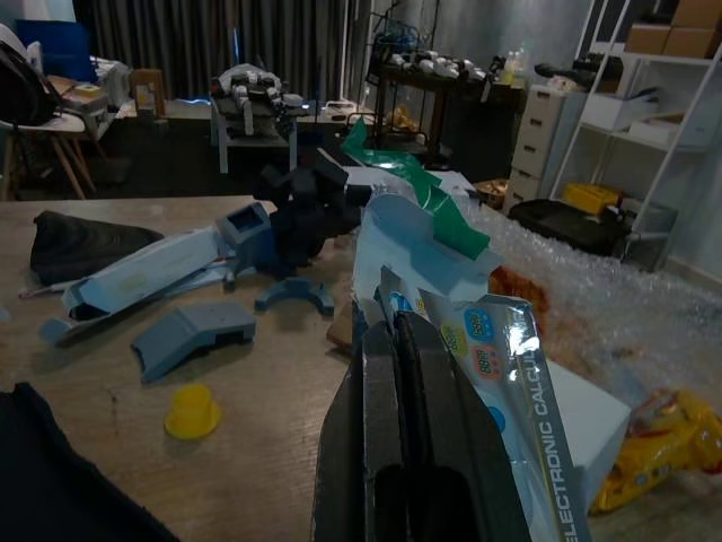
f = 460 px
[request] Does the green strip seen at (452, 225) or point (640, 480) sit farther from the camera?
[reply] point (640, 480)
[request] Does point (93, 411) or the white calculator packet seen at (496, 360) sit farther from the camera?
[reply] point (93, 411)
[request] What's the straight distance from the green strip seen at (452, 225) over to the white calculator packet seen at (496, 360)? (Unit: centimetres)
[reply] 4.6 centimetres
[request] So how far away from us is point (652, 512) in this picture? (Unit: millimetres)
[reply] 233 millimetres
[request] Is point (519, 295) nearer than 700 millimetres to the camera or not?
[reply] yep
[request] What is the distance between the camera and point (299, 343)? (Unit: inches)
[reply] 13.5 inches
